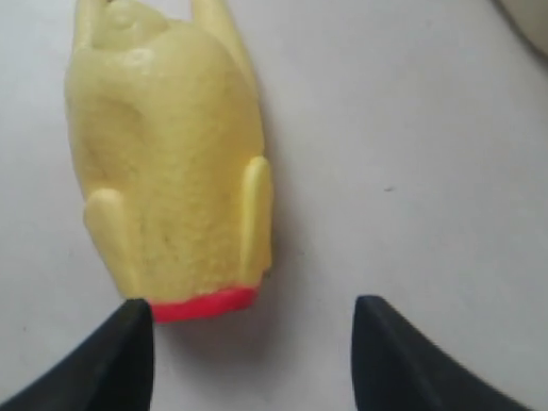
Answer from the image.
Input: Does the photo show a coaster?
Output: No.
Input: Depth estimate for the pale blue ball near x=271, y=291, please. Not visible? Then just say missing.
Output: missing
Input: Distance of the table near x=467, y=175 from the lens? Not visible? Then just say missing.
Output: The range from the camera to the table near x=467, y=175 is 10.1 in.
